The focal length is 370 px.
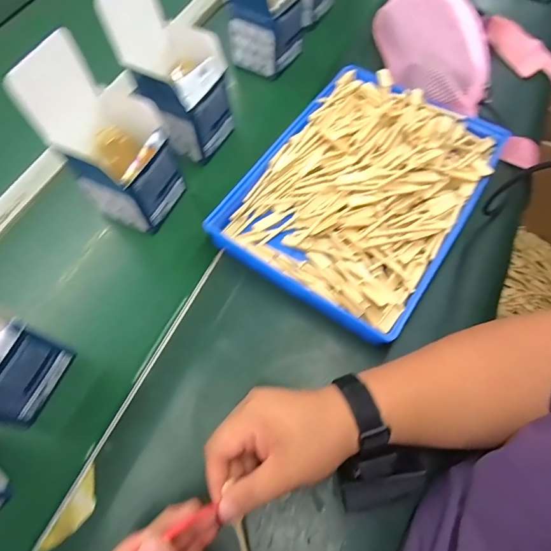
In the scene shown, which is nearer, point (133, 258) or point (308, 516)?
point (308, 516)

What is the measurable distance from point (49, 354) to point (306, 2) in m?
0.629

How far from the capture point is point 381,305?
0.383 m

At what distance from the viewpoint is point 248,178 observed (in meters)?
0.449

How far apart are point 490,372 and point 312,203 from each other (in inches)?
9.76

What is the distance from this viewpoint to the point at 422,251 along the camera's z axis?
409mm

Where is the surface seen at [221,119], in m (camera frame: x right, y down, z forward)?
(-0.072, -0.207, 0.499)

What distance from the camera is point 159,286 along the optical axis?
0.466 m

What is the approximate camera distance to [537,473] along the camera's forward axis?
0.234 meters

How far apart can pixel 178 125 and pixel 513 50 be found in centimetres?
51.8

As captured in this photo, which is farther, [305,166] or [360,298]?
[305,166]

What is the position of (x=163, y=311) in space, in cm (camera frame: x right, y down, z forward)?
(-13.8, 4.4, 46.2)

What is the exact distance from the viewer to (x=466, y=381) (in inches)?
11.93

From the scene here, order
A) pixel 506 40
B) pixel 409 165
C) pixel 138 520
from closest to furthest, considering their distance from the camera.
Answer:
pixel 138 520, pixel 409 165, pixel 506 40

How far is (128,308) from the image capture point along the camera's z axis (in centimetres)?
44.2

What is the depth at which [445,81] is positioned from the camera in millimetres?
476

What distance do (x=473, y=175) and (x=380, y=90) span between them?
6.56 inches

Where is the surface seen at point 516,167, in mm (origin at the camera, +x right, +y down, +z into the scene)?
(309, -138, 481)

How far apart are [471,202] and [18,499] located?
56.9cm

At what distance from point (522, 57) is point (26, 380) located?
77.1 centimetres

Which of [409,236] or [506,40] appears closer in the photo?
[409,236]

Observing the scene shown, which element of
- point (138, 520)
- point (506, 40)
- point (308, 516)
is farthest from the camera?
point (506, 40)

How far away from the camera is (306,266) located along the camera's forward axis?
1.362 ft
